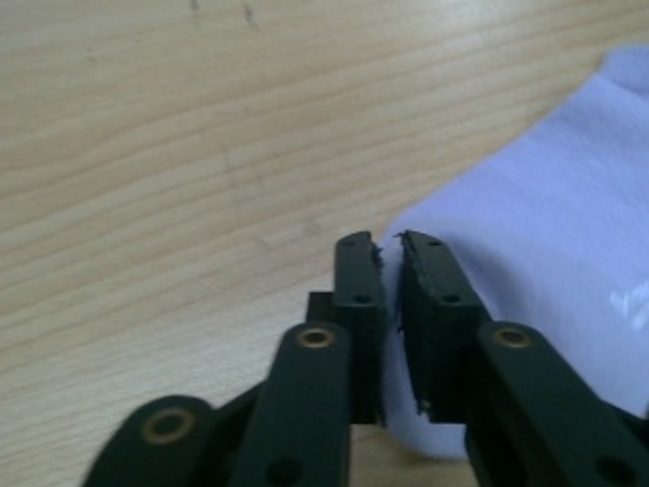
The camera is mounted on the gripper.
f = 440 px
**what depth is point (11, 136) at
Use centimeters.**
Approximately 16.0cm

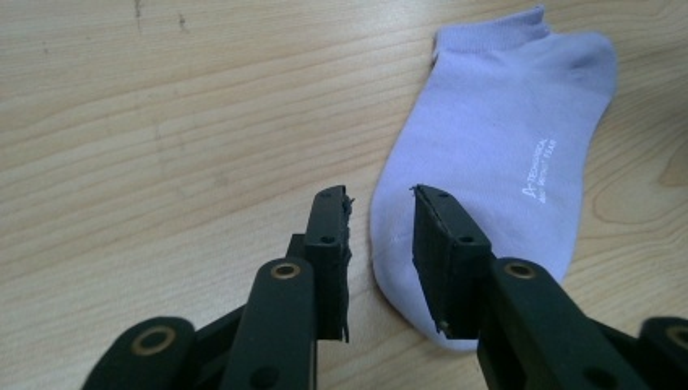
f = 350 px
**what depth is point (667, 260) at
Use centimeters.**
Approximately 14.5cm

